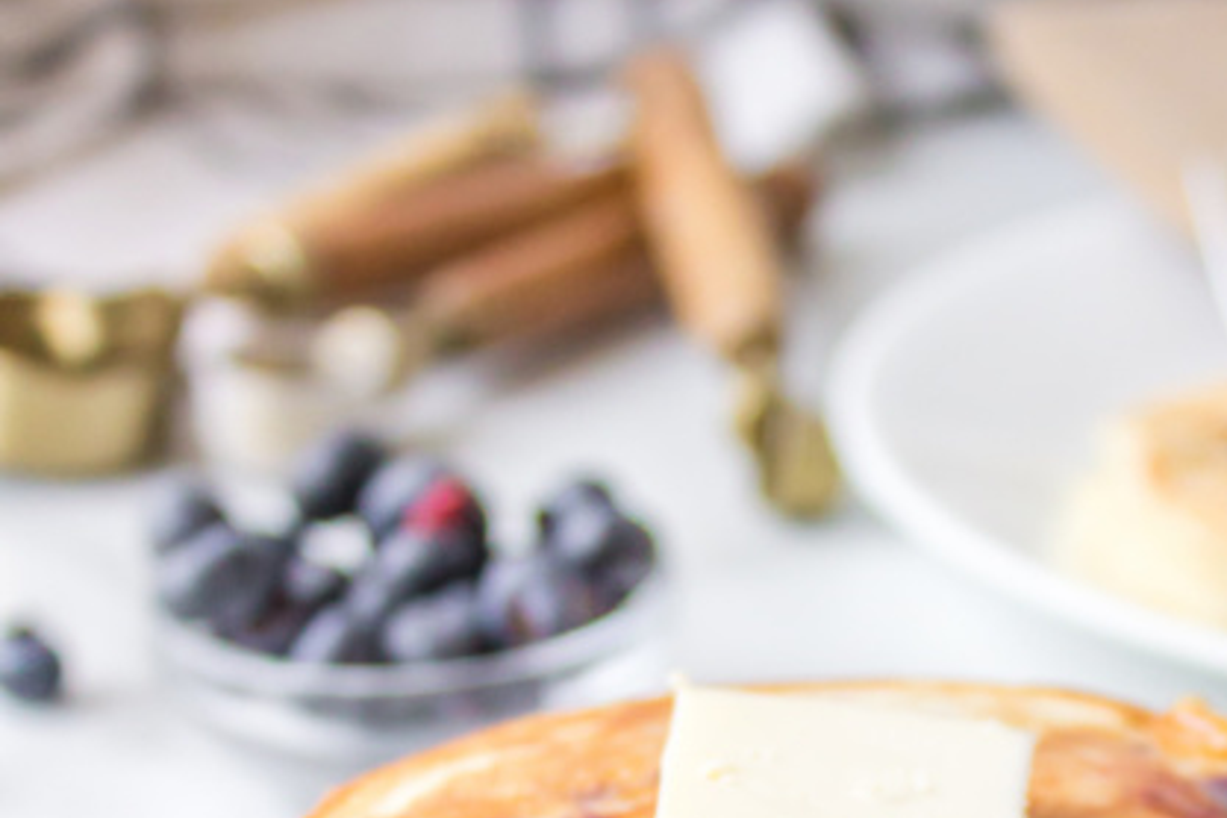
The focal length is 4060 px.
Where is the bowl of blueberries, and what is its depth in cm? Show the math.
Pixel: (395, 601)
Endpoints: (154, 607), (660, 601)
Span in the image = √((660 − 154)² + (607 − 601)²) = 506 px
Physical span ≈ 6.4 cm
Distance from the camera = focal length × physical span / span in the image = 4060 × 6.4 / 506 = 51.4 cm
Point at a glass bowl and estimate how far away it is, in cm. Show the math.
Pixel: (407, 690)
Endpoints: (178, 701), (666, 660)
Span in the image = √((666 − 178)² + (701 − 660)²) = 490 px
Physical span ≈ 6.1 cm
Distance from the camera = focal length × physical span / span in the image = 4060 × 6.1 / 490 = 50.5 cm
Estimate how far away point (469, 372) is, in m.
0.650
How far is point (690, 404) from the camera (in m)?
0.635
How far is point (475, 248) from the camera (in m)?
0.651
